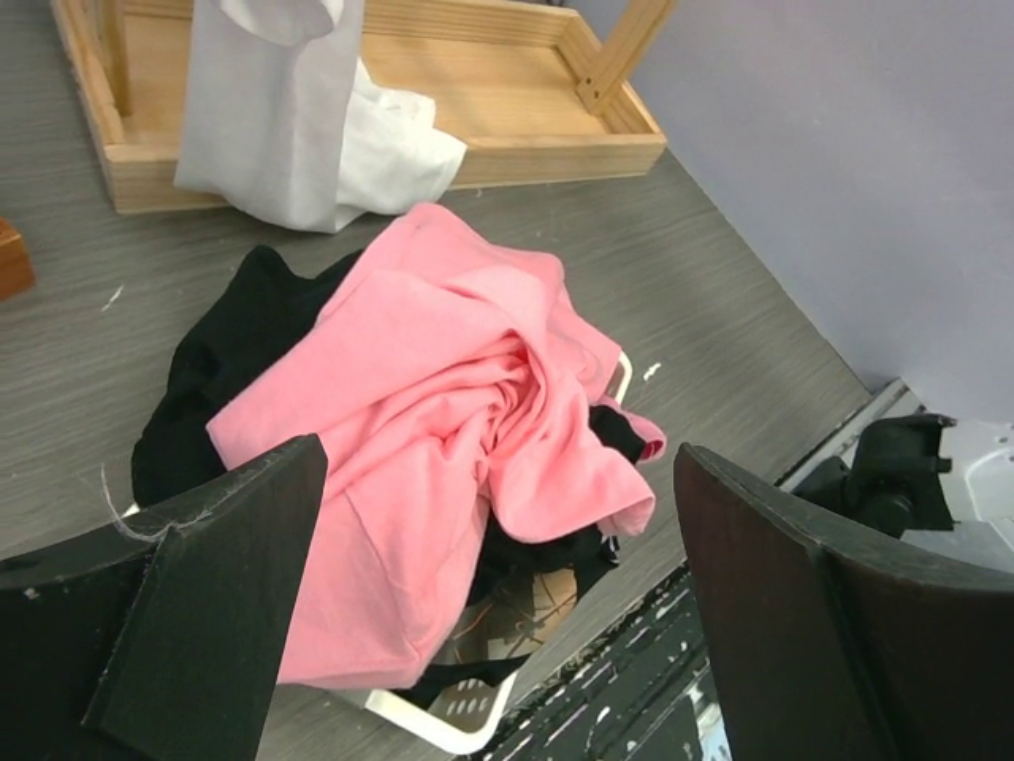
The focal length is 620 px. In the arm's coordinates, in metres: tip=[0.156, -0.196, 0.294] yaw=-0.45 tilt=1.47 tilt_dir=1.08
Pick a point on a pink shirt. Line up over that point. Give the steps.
Pink shirt: pixel (446, 376)
Spot straight below the gripper: (383, 581)
Offset right in the picture ≈ 0.012 m
Offset up in the picture ≈ 0.083 m
Picture right, in the arm's axes = (cos(yaw), sin(yaw)) = (cos(-0.45), sin(-0.45)) = (0.900, -0.435)
Picture up, in the arm's axes = (-sin(yaw), cos(yaw)) = (0.435, 0.900)
Move = offset right × picture right + offset up × picture up = 0.012 × (0.900, -0.435) + 0.083 × (0.435, 0.900) = (0.047, 0.069) m
New position = tip + move = (0.156, -0.196) + (0.047, 0.069) = (0.203, -0.127) m
Distance to move = √(0.047² + 0.069²) = 0.083 m
Lined up to begin with (within 0.02 m)? 0.083 ≥ 0.02, so no
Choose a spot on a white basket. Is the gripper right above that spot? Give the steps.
White basket: pixel (463, 717)
Spot straight below the gripper: (383, 581)
Offset right in the picture ≈ 0.073 m
Offset up in the picture ≈ -0.036 m
Picture right, in the arm's axes = (cos(yaw), sin(yaw)) = (cos(-0.45), sin(-0.45)) = (0.900, -0.435)
Picture up, in the arm's axes = (-sin(yaw), cos(yaw)) = (0.435, 0.900)
Move = offset right × picture right + offset up × picture up = 0.073 × (0.900, -0.435) + (-0.036) × (0.435, 0.900) = (0.050, -0.064) m
New position = tip + move = (0.156, -0.196) + (0.050, -0.064) = (0.206, -0.260) m
Distance to move = √(0.050² + (-0.064)²) = 0.081 m
Lined up (within 0.02 m)? 0.081 ≥ 0.02, so no
